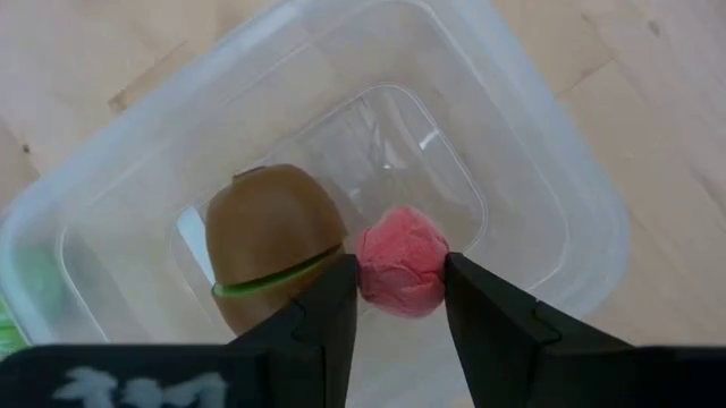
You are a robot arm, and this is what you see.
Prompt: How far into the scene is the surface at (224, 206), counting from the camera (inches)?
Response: Estimated at 4.6 in.

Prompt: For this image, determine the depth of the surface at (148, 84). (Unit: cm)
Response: Its depth is about 16.3 cm.

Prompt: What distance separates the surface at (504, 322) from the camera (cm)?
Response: It's about 6.8 cm away.

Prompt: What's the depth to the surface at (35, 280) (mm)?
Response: Its depth is about 118 mm.

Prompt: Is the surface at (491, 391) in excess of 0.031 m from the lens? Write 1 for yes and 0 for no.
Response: 1

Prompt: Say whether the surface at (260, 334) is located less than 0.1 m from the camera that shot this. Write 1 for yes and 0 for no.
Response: 1

